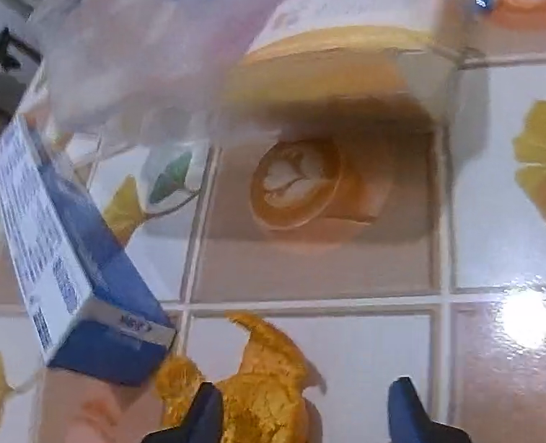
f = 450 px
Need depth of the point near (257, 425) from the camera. 11.5 cm.
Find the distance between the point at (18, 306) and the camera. 22.6 cm.
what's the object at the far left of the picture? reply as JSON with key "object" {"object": "blue and white box"}
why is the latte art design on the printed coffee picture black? It isn't black, the design is a pale cream colour.
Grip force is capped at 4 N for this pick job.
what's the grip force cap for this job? 4 N
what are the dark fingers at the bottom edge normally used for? gripping objects
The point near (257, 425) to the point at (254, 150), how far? 10.8 cm.
